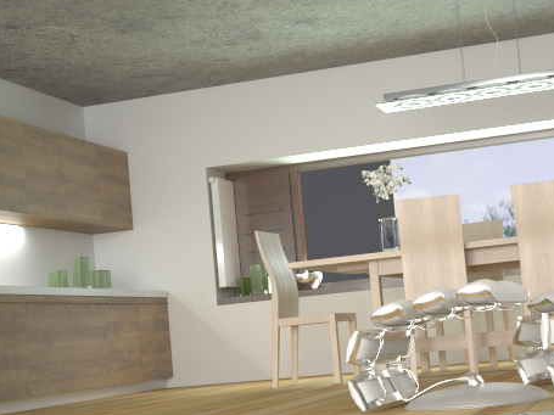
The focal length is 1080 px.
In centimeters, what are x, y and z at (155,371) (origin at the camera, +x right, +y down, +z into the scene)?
(-97, 132, 872)

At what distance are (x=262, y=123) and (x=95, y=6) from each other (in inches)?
92.3

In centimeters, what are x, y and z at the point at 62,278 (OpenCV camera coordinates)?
(-156, 52, 809)

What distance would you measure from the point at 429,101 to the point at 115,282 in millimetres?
3593

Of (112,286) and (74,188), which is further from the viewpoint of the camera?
(112,286)

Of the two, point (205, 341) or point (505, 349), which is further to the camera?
point (205, 341)

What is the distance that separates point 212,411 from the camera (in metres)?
4.88

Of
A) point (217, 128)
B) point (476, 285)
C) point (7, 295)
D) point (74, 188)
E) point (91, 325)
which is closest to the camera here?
point (476, 285)

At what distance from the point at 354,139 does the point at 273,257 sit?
6.23 feet

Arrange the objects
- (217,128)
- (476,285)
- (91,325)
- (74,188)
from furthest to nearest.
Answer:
(217,128), (74,188), (91,325), (476,285)

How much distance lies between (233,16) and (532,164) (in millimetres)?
2822

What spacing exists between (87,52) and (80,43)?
250 millimetres

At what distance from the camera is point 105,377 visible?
7.99 meters

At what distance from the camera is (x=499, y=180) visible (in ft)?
28.3

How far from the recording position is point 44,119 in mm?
8918

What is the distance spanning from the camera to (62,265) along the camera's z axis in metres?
8.87

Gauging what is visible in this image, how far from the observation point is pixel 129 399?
723 cm

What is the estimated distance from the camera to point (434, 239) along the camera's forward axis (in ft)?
19.6

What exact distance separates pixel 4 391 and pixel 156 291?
223 cm

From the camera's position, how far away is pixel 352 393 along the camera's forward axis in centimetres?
380

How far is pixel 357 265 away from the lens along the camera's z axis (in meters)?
6.63

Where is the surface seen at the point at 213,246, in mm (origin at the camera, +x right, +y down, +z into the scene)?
(-517, 326, 9018)

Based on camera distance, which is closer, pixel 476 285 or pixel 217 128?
pixel 476 285
